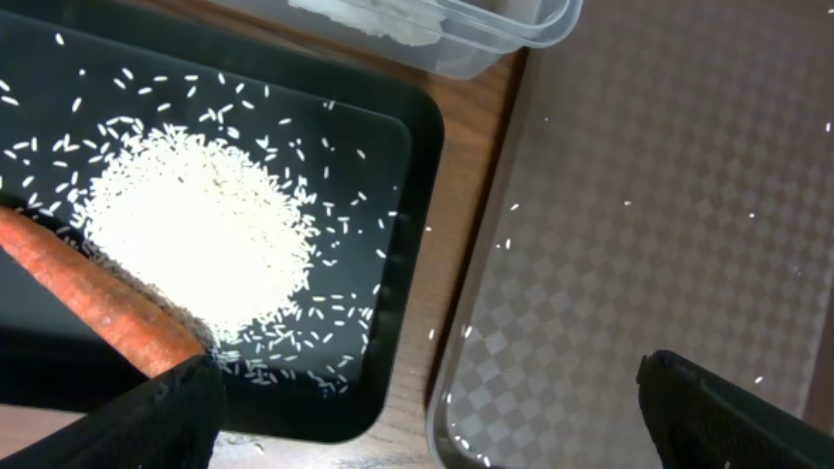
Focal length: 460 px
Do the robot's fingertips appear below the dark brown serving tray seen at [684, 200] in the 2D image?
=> yes
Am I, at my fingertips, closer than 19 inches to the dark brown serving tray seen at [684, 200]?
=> yes
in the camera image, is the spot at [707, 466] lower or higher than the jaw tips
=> lower
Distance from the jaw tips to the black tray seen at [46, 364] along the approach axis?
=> 10.4 centimetres
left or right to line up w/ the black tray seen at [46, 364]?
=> left
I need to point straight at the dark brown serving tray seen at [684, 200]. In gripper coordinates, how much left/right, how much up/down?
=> 17.8 centimetres right / 5.9 centimetres down
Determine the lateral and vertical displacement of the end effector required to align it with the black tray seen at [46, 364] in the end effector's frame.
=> 19.6 centimetres left / 9.9 centimetres down
